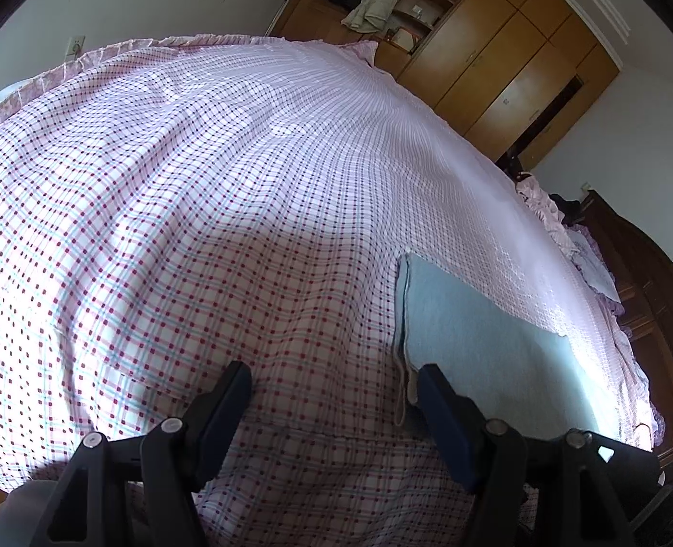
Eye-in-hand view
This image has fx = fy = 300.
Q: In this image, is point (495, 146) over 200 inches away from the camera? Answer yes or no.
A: No
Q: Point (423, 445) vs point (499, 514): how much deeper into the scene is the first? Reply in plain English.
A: My estimate is 4.0 inches.
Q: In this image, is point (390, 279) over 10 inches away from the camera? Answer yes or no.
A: No
